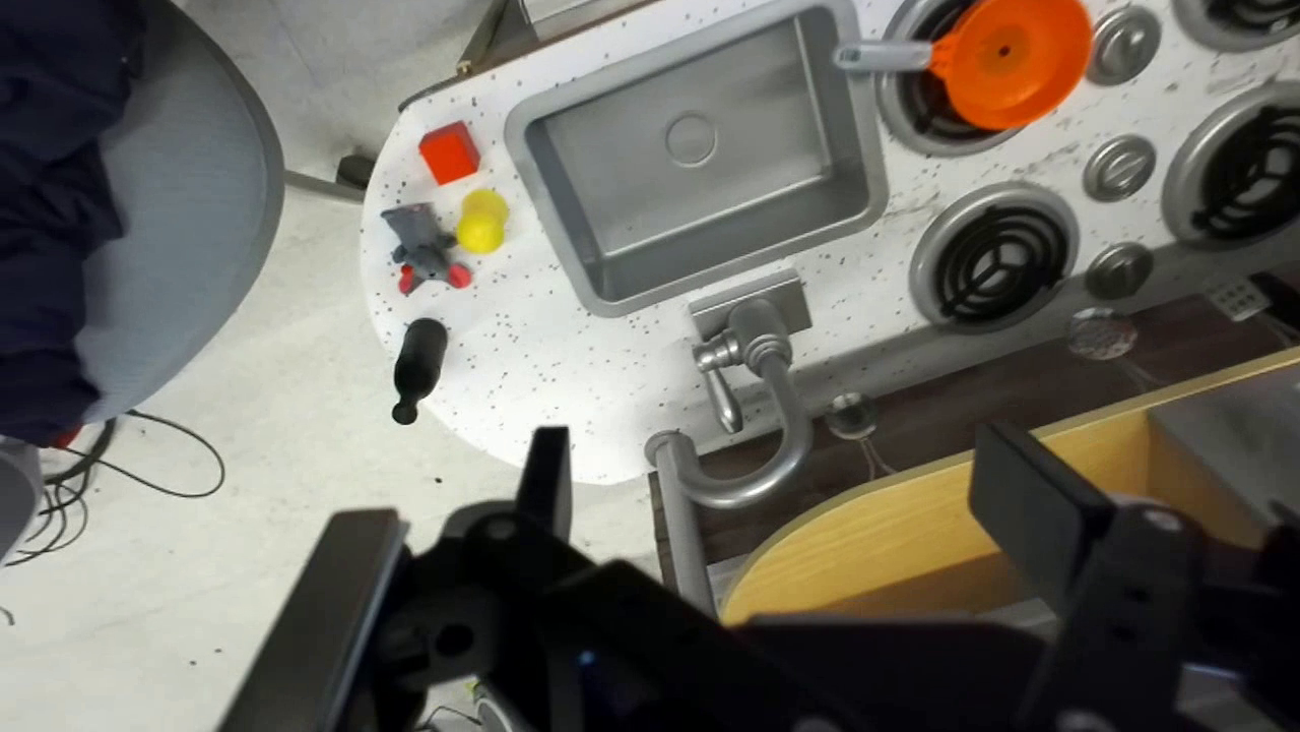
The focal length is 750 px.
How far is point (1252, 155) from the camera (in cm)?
55.3
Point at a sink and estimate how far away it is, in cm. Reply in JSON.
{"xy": [701, 153], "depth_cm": 60.2}
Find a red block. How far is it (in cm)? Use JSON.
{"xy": [450, 153], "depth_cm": 49.1}
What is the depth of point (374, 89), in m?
1.019
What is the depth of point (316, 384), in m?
1.274
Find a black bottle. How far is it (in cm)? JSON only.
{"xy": [419, 367], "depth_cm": 54.0}
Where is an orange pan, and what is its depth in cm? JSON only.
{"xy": [1025, 61], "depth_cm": 48.3}
